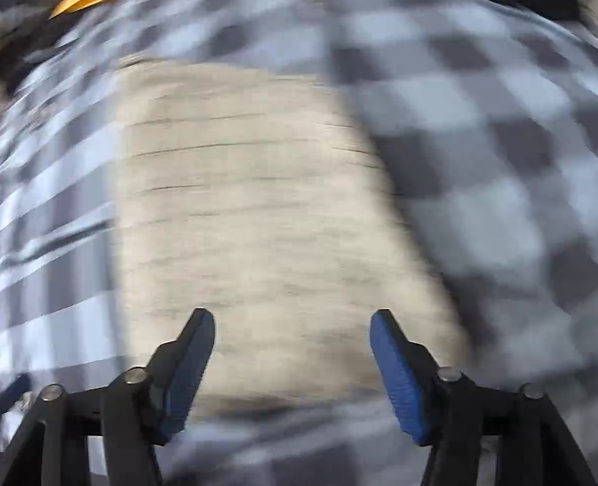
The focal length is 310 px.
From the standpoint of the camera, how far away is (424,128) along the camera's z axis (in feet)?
0.784

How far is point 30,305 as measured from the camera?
11.15 inches

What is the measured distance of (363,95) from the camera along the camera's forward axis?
0.258 m

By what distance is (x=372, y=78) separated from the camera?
261mm

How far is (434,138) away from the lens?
0.772 feet

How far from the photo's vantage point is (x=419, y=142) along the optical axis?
237mm

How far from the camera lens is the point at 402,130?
0.242 meters
